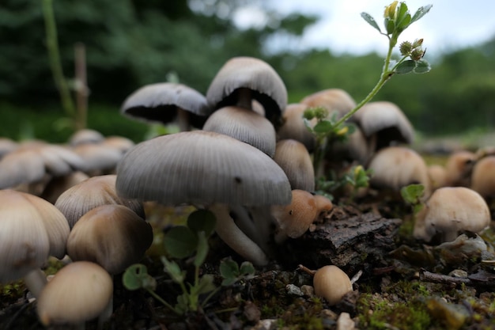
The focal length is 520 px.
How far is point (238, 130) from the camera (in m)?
0.117
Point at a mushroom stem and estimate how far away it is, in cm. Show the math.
Position in the image: (236, 237)
Endpoints: (209, 206), (262, 265)
Size in pixels = sqrt((262 - 209)^2 + (265 - 206)^2) = 79 px
Actual size ≈ 1.8 cm
Distance = focal length * actual size / size in pixels = 520 * 1.8 / 79 = 11.8 cm
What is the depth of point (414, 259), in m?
0.125
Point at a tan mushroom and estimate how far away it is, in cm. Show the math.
Position in the image: (451, 214)
Endpoints: (414, 226), (485, 203)
Size in pixels = sqrt((485 - 414)^2 + (226 - 203)^2) = 75 px
Actual size ≈ 1.8 cm
Distance = focal length * actual size / size in pixels = 520 * 1.8 / 75 = 12.5 cm
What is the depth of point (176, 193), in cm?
9.3
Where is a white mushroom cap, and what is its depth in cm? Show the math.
Position in the image: (93, 198)
Endpoints: (55, 202), (141, 202)
Size in pixels = 141 - 55 = 86 px
Actual size ≈ 1.9 cm
Distance = focal length * actual size / size in pixels = 520 * 1.9 / 86 = 11.5 cm
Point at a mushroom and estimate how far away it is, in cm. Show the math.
Position in the image: (205, 180)
Endpoints: (124, 156), (289, 202)
Size in pixels = sqrt((289 - 124)^2 + (202 - 156)^2) = 171 px
Actual size ≈ 3.2 cm
Distance = focal length * actual size / size in pixels = 520 * 3.2 / 171 = 9.7 cm
